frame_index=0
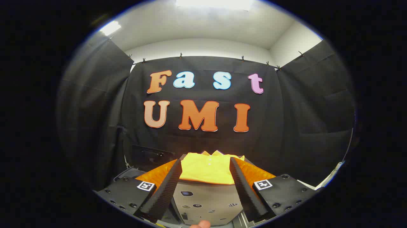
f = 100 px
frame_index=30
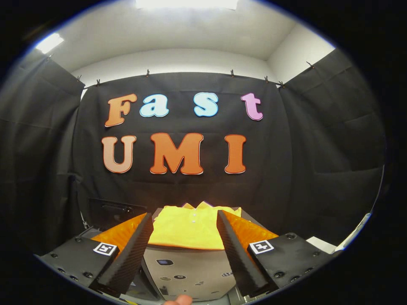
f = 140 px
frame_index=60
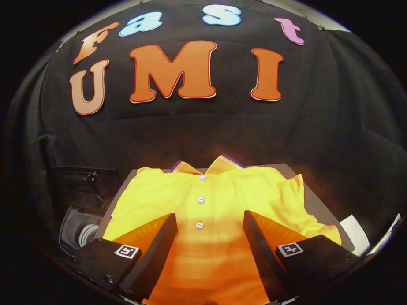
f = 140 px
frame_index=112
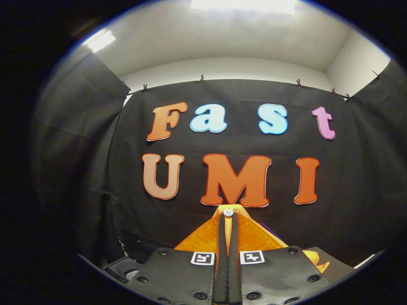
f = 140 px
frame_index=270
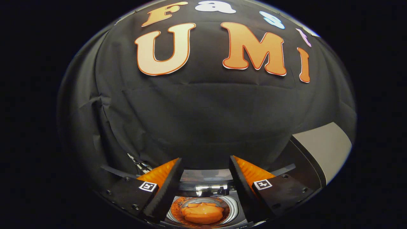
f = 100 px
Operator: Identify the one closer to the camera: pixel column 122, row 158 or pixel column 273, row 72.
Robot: Pixel column 273, row 72
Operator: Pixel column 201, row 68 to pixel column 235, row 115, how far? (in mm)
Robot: Approximately 315 mm
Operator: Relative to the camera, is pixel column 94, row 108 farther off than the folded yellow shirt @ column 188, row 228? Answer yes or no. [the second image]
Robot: Yes
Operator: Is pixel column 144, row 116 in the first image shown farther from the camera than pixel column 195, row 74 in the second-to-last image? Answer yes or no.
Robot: No
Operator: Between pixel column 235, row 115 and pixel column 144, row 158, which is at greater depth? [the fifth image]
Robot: Pixel column 144, row 158
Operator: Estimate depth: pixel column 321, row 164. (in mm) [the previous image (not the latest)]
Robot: Approximately 610 mm
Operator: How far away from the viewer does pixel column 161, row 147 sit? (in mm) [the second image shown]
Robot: Approximately 943 mm
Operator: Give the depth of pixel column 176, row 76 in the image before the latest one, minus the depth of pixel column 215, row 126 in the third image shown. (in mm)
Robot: 905 mm
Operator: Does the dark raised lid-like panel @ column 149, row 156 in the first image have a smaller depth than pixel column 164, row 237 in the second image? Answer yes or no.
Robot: No
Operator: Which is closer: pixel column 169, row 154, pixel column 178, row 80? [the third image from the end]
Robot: Pixel column 178, row 80
